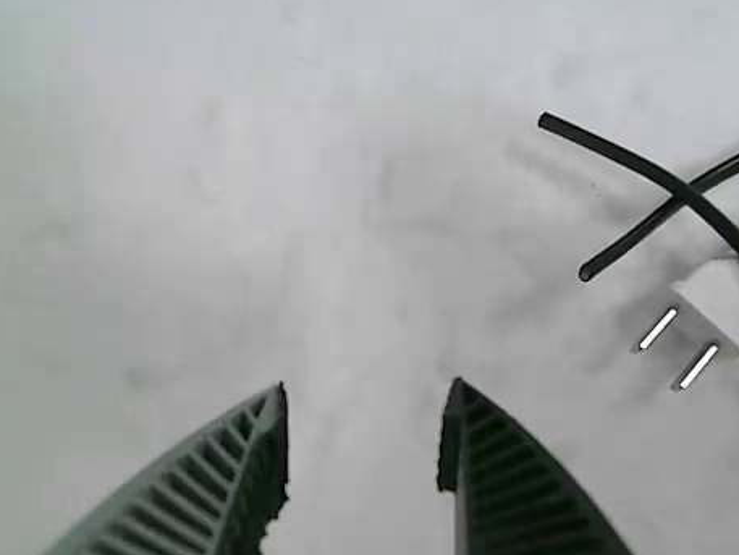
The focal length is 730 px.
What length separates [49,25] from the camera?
0.19 meters

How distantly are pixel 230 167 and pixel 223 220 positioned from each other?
0.01 meters

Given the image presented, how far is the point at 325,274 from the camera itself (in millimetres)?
177

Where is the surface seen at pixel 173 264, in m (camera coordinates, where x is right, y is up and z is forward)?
(-0.048, 0.003, 0.178)

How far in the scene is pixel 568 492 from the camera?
0.11 m

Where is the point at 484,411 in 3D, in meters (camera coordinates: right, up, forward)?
(0.019, -0.023, 0.127)

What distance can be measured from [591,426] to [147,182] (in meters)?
0.12

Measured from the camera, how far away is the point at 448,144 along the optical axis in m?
0.18

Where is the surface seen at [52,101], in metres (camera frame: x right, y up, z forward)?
(-0.082, 0.045, 0.184)

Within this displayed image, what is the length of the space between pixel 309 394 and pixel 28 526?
0.244ft

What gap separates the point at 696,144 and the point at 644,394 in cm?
6.0

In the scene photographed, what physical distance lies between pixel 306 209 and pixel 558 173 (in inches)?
2.40

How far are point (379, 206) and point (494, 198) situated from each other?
0.090 ft

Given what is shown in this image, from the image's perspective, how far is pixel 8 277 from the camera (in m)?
0.18

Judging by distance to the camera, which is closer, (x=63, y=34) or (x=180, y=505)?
(x=180, y=505)

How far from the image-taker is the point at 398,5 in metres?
0.18

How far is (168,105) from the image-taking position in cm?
18.4

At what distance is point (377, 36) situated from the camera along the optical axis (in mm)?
185

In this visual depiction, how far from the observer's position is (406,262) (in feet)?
0.58

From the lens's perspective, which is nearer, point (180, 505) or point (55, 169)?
point (180, 505)
